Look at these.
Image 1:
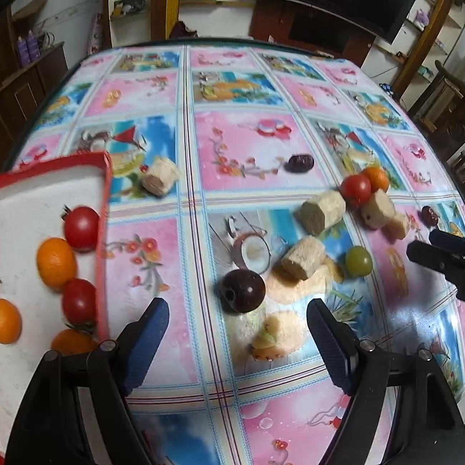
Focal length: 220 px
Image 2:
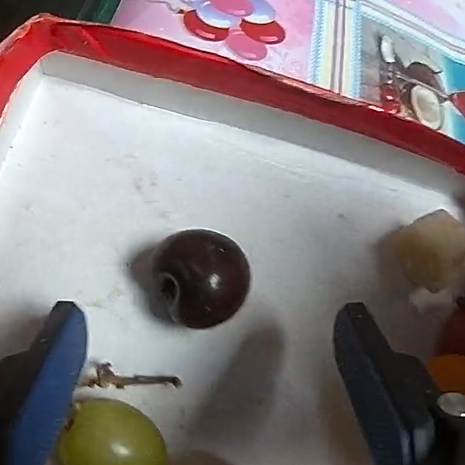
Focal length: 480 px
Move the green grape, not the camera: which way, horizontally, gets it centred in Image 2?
Right.
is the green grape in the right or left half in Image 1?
Right.
